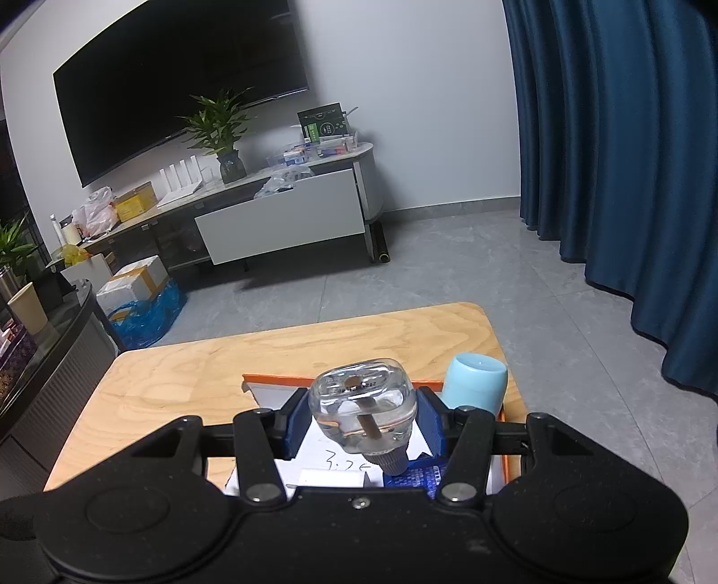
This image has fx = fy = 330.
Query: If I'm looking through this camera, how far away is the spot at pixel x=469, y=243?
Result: 51.0 in
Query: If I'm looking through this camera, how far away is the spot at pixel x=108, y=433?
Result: 12.2 in
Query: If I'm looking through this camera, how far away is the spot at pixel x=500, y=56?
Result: 39.6 in
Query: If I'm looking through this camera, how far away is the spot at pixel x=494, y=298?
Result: 38.7 in
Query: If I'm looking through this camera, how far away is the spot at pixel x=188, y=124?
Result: 44.6 in
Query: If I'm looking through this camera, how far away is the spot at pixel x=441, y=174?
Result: 55.1 in
